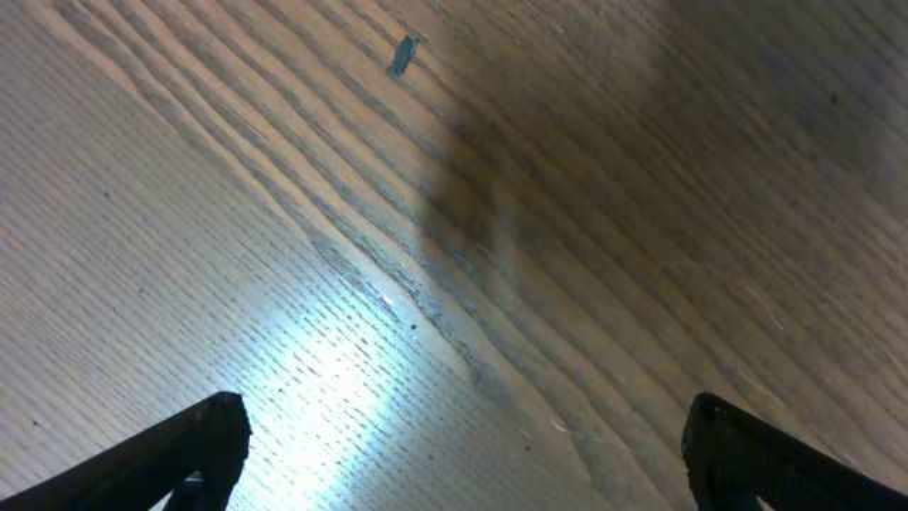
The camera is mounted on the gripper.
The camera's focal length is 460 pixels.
How big is the gap between the gripper tips and the small dark fleck at [405, 51] (mm)? Tell me briefly. About 128 mm straight-line.
